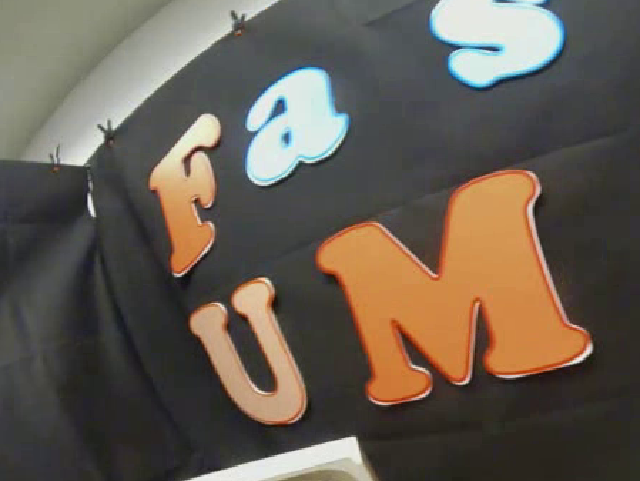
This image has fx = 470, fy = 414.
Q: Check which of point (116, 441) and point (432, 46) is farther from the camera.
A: I'd go with point (116, 441).
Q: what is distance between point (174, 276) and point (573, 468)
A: Estimated: 0.928m.
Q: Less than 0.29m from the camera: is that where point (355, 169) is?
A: no
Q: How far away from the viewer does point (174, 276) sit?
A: The depth is 1.040m.
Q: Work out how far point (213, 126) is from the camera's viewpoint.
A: 0.959m, roughly.
